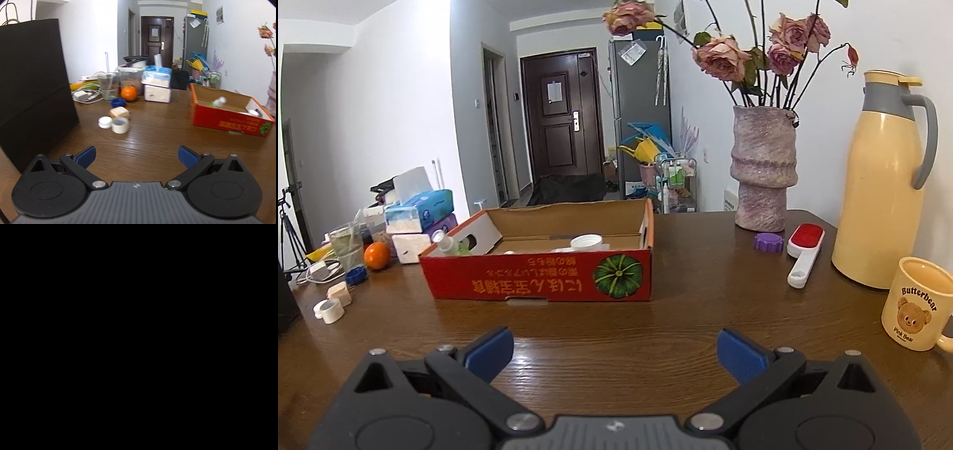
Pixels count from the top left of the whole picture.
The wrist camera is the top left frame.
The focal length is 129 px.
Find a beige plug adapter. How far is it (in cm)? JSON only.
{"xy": [120, 112], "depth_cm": 37.7}
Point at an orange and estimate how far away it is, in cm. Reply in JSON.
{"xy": [129, 93], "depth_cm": 49.5}
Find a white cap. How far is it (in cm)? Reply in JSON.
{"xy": [105, 122], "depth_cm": 36.2}
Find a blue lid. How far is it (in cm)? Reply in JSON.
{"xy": [118, 102], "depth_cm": 48.8}
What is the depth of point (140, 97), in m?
0.55
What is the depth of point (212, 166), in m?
0.08
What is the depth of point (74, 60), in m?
2.79
